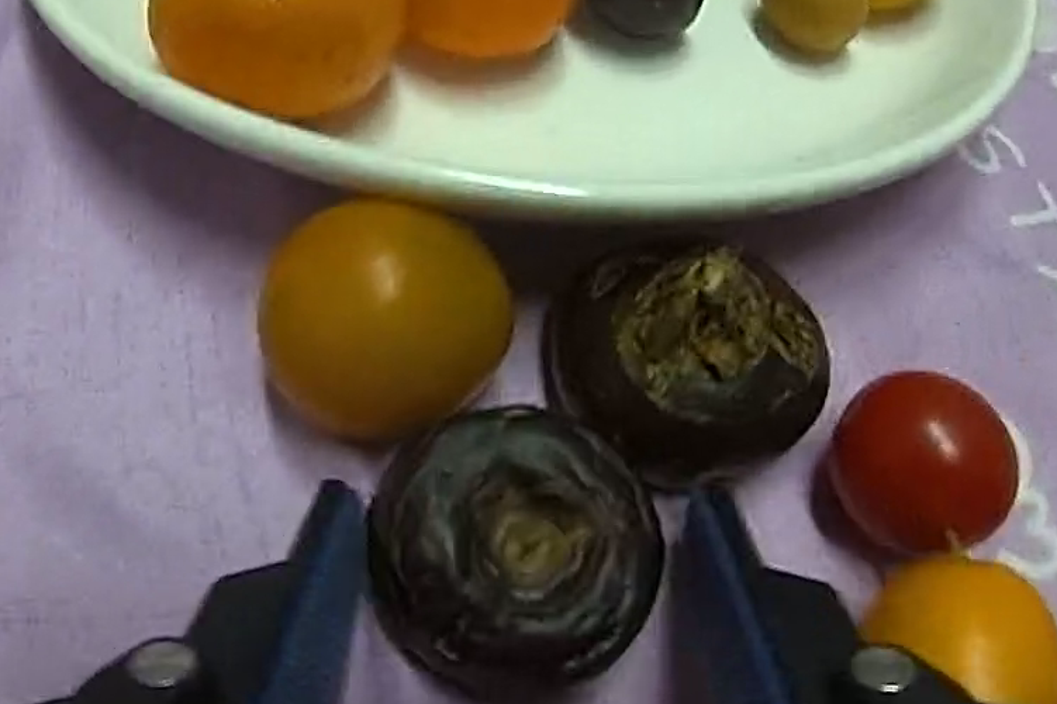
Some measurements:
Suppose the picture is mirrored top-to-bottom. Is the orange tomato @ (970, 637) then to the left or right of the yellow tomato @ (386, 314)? right
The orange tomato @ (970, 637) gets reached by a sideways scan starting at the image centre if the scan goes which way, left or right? right
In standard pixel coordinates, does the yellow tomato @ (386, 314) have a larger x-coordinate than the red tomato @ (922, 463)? no
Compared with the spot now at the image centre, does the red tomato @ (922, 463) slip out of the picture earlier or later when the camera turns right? later
